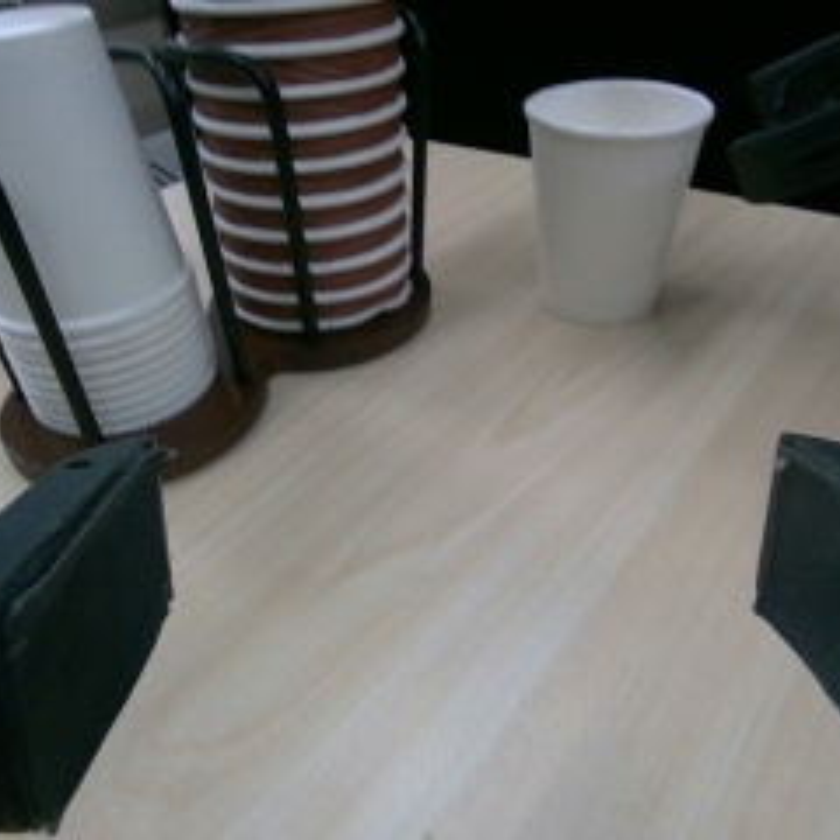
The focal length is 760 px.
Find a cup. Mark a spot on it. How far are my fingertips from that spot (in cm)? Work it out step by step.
Where the fingertips would meet: pixel (470, 471), depth ≈ 11.4 cm
Cup: pixel (600, 250), depth ≈ 32.3 cm
Ahead = object depth − fingertip depth = 32.3 − 11.4 = 20.9 cm
Right of the fingertips ≈ 7.3 cm
Down from the fingertips ≈ -8.0 cm
Distance = √(ahead² + right² + down²) = √(20.9² + 7.3² + (-8.0)²) = 23.5 cm
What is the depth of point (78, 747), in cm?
7.6
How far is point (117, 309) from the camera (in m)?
0.260
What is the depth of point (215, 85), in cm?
27.8
